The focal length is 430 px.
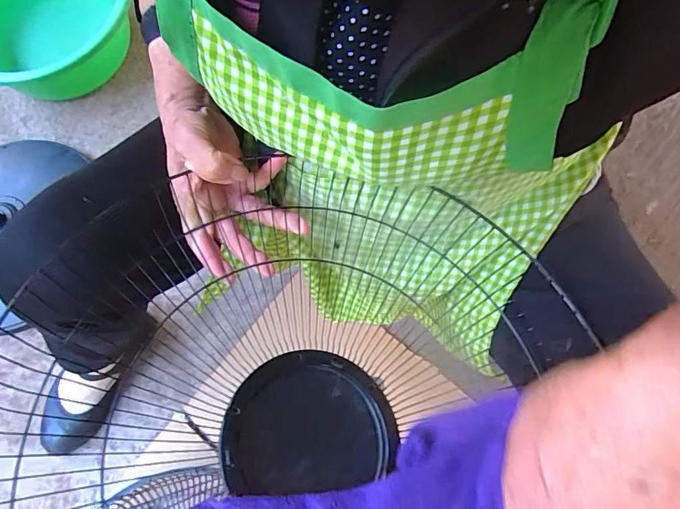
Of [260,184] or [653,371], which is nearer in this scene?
[653,371]

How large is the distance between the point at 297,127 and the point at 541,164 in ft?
0.462

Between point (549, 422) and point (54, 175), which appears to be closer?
point (549, 422)

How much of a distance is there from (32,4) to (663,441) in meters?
1.175

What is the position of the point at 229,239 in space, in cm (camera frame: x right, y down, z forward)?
(-9.0, -1.3, 33.3)

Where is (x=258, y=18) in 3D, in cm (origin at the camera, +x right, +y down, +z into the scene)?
(-4.5, -12.9, 22.4)

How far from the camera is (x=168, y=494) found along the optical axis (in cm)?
61.8

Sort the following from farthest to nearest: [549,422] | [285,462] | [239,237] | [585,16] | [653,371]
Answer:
1. [239,237]
2. [285,462]
3. [549,422]
4. [653,371]
5. [585,16]

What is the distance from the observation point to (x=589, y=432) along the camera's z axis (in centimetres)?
20.8

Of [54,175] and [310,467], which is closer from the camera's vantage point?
[310,467]

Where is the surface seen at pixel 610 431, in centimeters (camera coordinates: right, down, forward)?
(11.5, 7.6, 20.2)

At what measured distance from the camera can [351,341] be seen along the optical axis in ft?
2.376

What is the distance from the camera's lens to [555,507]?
8.85 inches

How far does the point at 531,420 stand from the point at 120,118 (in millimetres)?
876

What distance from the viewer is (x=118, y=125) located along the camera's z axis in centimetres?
81.2

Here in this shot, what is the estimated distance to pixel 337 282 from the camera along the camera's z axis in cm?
46.9

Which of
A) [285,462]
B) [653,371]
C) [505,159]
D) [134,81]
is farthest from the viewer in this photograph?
[134,81]

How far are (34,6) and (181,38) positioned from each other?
892mm

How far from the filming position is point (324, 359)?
12.41 inches

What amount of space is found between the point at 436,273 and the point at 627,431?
238 mm

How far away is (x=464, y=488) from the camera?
0.915 ft

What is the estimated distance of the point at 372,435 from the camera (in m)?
0.314
